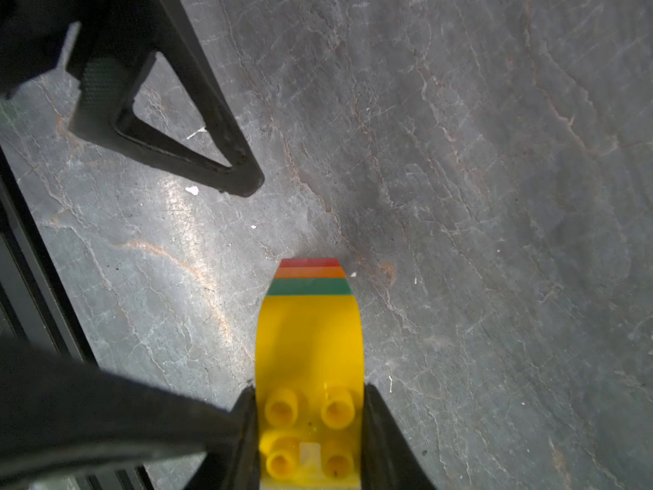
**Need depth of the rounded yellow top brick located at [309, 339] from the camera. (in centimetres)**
8.3

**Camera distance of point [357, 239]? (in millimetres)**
230

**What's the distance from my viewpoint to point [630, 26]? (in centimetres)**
21.8

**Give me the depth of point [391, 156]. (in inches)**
8.7

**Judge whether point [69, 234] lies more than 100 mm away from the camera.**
yes

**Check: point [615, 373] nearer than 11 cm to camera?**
no

